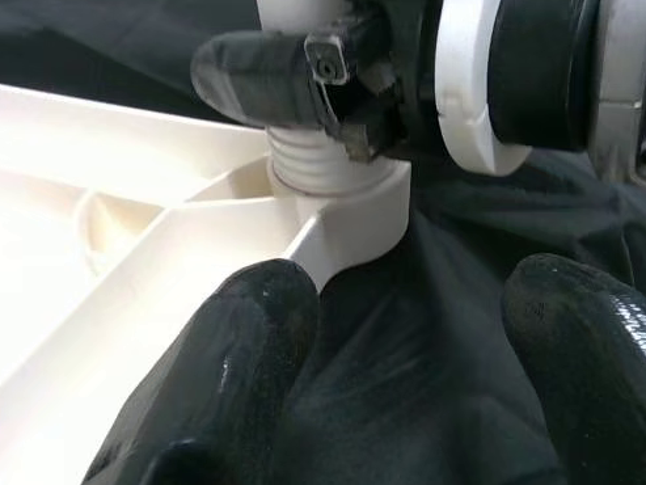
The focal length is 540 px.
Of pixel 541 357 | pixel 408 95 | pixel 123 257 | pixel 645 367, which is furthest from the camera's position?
pixel 123 257

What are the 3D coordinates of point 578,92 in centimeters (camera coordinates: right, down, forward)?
(5.0, -3.0, 10.2)

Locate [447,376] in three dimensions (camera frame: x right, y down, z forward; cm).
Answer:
(4.1, 4.4, 17.2)

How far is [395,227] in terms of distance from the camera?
0.681 ft

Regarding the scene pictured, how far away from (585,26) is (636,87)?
15mm

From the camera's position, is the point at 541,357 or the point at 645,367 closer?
the point at 645,367

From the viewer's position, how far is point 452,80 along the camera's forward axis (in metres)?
0.109

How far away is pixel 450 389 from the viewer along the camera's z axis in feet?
0.553

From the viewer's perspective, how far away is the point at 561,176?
0.747 ft

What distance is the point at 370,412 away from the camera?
16.6 centimetres

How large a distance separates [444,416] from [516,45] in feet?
0.360

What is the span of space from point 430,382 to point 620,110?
0.104 m

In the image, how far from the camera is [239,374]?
63 millimetres

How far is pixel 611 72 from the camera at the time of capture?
9.6 centimetres

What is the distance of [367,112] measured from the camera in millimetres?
130

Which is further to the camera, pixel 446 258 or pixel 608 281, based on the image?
pixel 446 258

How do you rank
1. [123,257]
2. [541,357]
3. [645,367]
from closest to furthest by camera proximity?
[645,367] → [541,357] → [123,257]

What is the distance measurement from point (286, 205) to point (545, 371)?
12.4cm

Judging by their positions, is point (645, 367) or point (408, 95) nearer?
point (645, 367)

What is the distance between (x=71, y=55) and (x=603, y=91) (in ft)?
1.018

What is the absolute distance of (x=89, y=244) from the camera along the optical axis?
0.210 m

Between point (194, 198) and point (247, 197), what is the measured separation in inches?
0.81

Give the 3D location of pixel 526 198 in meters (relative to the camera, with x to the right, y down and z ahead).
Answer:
(0.087, -0.019, 0.224)
